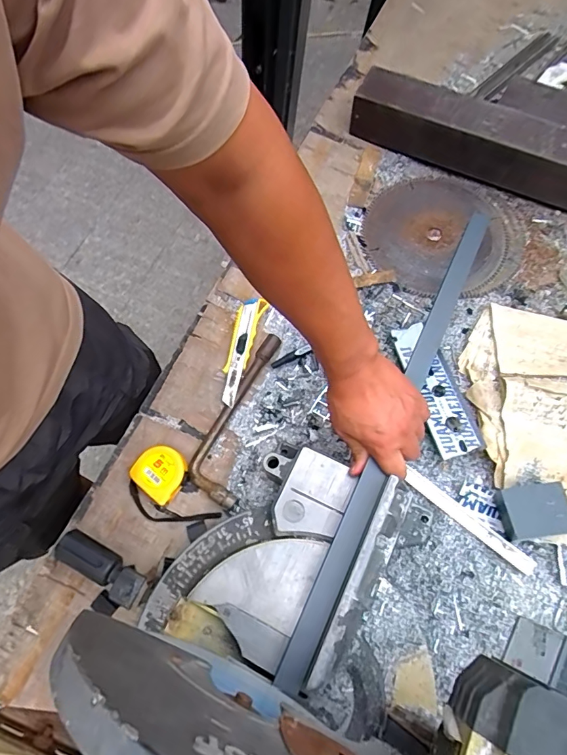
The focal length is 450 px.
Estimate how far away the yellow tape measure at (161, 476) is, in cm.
61.2
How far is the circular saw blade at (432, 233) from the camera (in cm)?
77.3
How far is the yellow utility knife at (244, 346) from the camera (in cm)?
68.1
